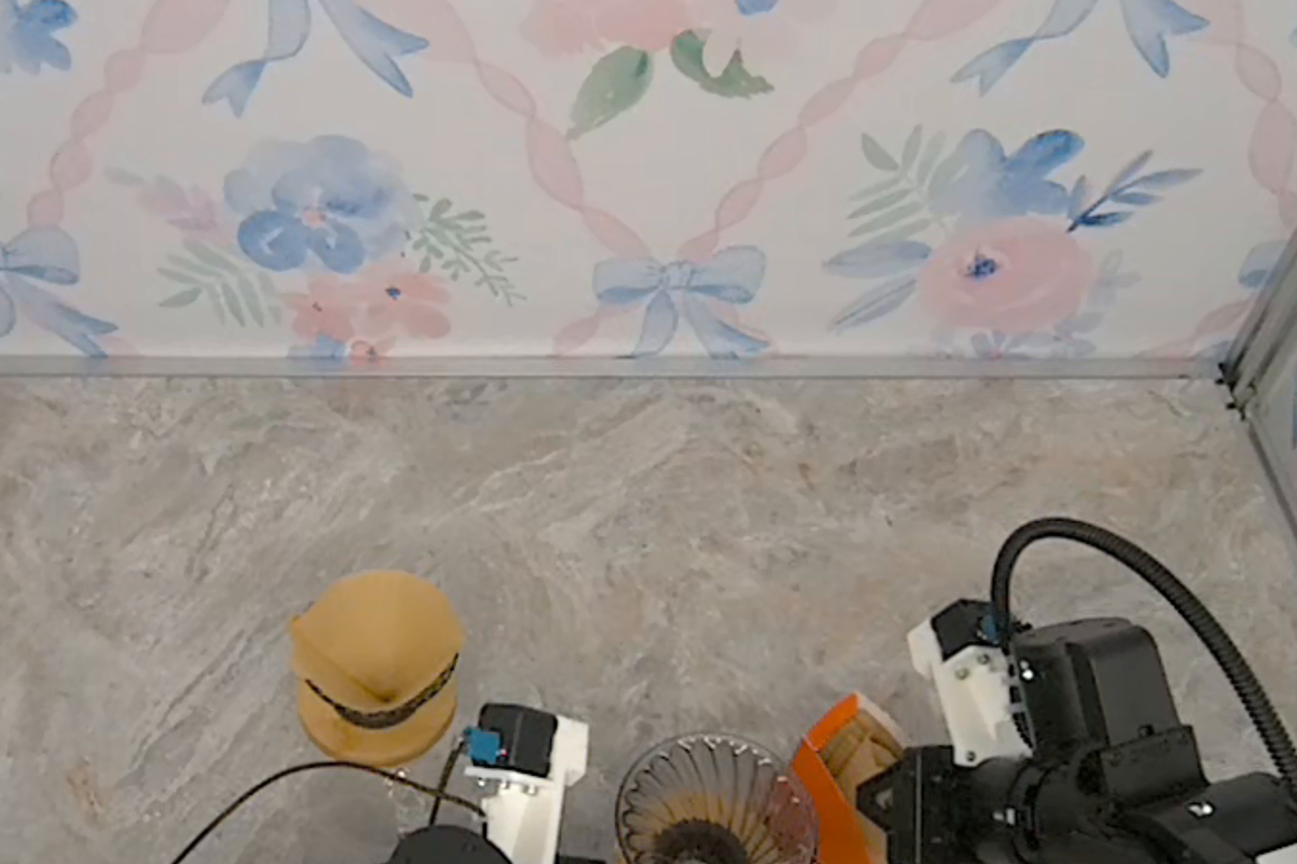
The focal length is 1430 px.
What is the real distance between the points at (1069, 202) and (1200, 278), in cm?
15.5
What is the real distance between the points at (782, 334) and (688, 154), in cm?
22.3
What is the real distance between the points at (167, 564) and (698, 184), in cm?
52.0
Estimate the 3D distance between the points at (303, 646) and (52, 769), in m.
0.260
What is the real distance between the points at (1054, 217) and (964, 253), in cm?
7.5
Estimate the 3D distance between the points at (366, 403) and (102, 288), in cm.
24.6
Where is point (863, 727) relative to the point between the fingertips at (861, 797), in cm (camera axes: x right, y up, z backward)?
1.1, 3.8, -3.7
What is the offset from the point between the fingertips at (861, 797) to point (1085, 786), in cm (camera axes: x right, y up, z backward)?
6.6, 3.8, 16.7
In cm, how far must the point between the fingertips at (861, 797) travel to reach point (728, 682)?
19.4
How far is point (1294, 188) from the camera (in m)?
1.147
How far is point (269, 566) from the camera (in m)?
1.114
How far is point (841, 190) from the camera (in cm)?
115.7
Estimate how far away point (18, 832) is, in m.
0.964
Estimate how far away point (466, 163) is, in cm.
113.3
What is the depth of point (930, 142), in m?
1.125
